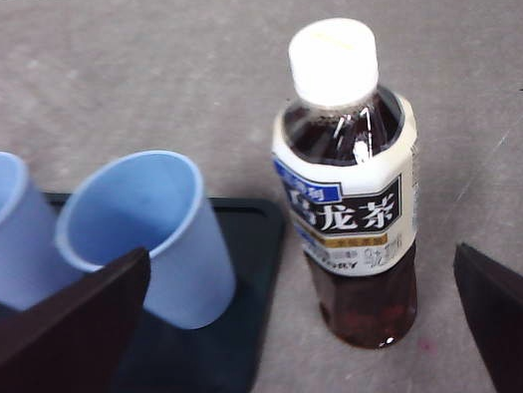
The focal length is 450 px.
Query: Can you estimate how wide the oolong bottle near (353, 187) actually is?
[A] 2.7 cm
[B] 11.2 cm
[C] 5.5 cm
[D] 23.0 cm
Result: [C]
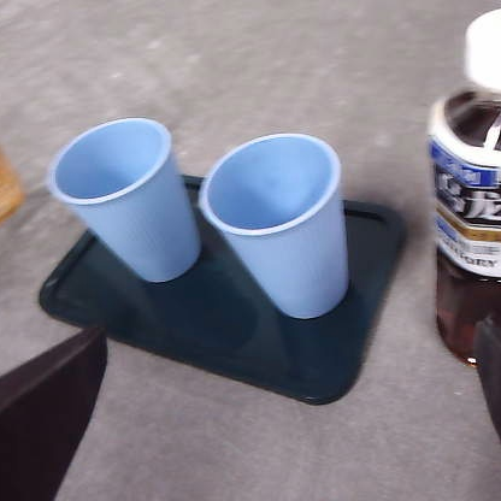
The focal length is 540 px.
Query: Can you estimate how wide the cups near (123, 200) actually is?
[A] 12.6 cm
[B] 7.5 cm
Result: [B]
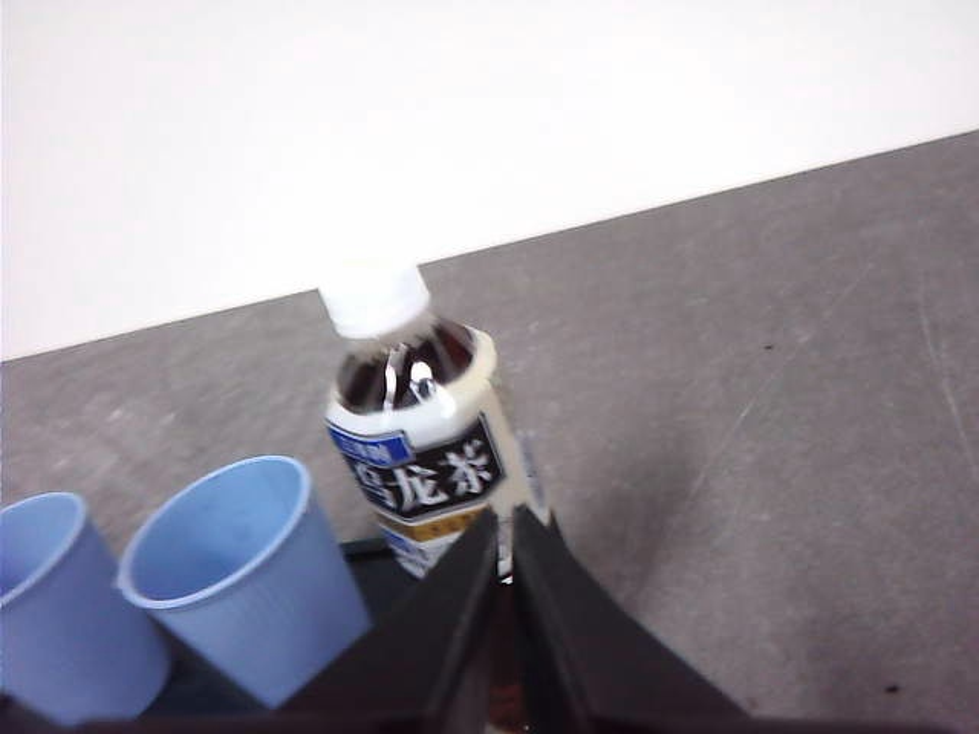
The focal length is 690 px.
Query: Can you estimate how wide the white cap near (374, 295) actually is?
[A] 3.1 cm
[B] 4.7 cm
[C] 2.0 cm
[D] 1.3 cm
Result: [A]
